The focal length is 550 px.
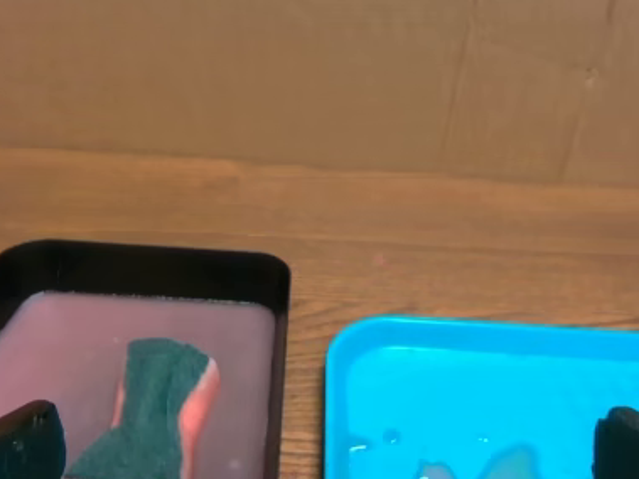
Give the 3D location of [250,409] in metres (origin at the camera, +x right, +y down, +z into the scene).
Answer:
(-0.038, 0.095, 0.307)

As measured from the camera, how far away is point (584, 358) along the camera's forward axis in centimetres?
36.4

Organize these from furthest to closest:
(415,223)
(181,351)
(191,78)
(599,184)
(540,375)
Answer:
1. (599,184)
2. (191,78)
3. (415,223)
4. (540,375)
5. (181,351)

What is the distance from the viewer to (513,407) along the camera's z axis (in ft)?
1.057

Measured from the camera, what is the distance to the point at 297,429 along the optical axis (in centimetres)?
30.0

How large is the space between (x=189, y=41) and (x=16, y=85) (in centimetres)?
19.1

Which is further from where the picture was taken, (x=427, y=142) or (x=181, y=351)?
(x=427, y=142)

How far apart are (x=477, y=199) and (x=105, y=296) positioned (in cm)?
37.8

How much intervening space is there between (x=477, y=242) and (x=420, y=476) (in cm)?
26.7

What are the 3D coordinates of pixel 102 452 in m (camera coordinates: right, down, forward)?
(-0.095, 0.093, 0.241)

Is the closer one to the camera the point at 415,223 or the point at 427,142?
the point at 415,223

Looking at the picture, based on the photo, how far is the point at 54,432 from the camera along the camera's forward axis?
0.310ft

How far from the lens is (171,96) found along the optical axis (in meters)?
0.581

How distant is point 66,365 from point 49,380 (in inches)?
0.53

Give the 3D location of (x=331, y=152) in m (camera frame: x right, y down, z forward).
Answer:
(0.013, -0.097, 0.613)

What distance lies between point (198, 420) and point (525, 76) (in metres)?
0.484

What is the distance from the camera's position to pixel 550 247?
0.498 meters

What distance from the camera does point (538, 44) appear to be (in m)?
0.559

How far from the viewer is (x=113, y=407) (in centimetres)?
29.9

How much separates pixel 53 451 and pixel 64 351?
262 millimetres

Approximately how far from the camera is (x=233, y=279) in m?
0.372

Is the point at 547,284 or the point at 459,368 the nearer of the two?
the point at 459,368

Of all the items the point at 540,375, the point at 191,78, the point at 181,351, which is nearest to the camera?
the point at 181,351
